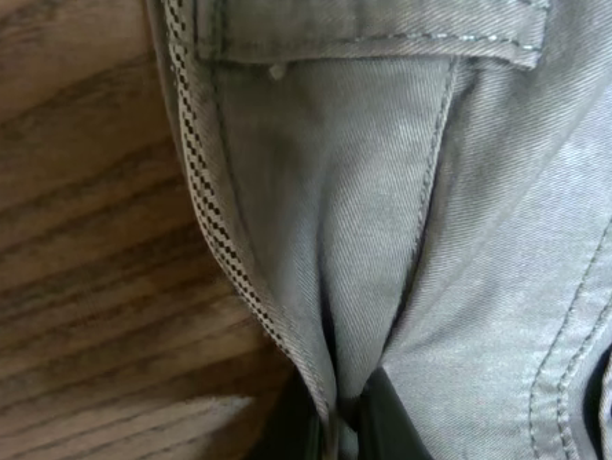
Input: Identify the one closer to the camera: the spot at pixel (253, 389) or the spot at pixel (355, 28). Answer in JSON.
Output: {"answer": "spot at pixel (355, 28)"}
Input: Based on this photo, what's the distance between the grey cloth at (354, 320) and the spot at pixel (556, 404), in mm? Answer in JSON.
Output: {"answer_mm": 65}
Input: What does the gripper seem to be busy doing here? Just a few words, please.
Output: Grasping a piece of clothing
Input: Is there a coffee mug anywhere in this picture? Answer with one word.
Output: No
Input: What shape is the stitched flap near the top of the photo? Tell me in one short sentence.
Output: It is roughly a wide rectangle.
